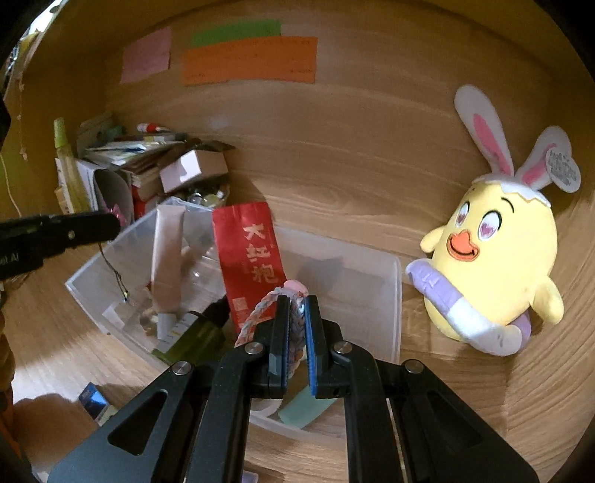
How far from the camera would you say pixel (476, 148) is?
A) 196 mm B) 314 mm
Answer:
A
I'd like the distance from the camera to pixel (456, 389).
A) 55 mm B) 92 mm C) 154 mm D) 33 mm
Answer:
C
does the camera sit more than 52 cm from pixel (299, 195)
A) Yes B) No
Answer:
B
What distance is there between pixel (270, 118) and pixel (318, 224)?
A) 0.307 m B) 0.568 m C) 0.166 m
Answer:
C
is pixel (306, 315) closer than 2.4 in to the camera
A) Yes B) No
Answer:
B
